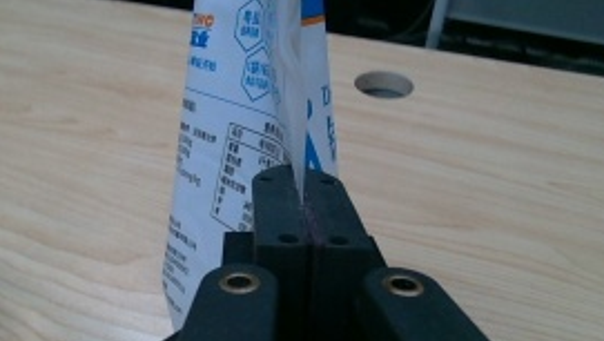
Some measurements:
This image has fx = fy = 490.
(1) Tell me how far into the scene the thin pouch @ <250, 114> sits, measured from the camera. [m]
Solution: approx. 0.120 metres
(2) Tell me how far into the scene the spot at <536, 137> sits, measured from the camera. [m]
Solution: approx. 0.368 metres
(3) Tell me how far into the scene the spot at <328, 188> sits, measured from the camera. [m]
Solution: approx. 0.104 metres
